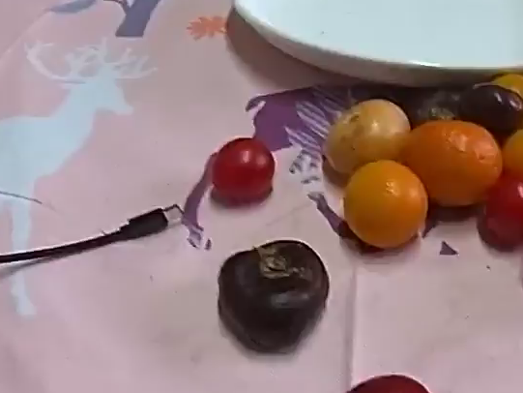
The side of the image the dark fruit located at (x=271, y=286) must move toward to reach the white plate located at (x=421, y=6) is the right.
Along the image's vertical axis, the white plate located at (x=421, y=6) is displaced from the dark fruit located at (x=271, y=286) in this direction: up.
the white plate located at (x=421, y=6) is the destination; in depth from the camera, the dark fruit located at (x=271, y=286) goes farther
